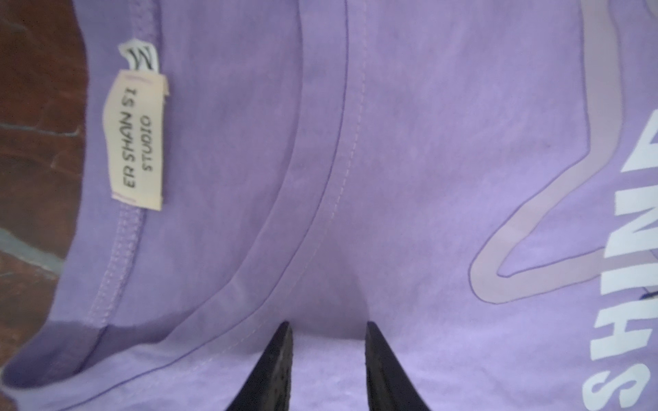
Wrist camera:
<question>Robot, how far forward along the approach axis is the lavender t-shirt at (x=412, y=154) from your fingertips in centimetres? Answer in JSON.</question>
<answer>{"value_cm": 2.1}</answer>
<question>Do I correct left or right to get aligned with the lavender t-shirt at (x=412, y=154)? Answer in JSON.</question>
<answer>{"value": "right"}</answer>
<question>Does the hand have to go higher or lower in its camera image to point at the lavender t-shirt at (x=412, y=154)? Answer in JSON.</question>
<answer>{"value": "up"}</answer>
